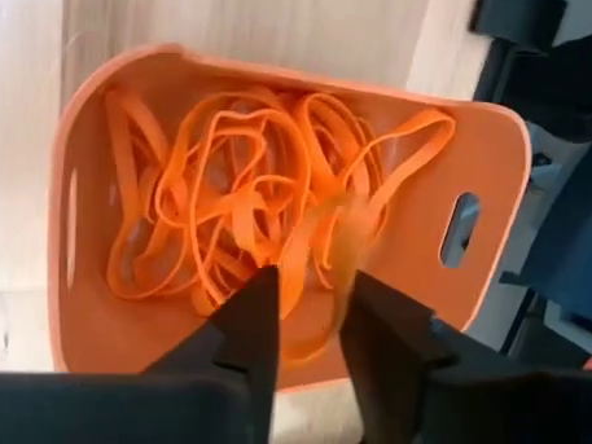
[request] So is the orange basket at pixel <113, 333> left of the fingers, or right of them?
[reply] left
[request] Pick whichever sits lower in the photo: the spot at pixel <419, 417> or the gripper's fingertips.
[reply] the spot at pixel <419, 417>
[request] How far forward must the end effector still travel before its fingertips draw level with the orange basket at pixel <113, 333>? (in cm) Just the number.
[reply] 2.0
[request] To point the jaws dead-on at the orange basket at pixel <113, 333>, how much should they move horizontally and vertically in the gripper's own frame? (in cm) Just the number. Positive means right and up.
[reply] [-6.1, -2.9]
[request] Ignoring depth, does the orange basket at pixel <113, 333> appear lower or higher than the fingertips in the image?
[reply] lower
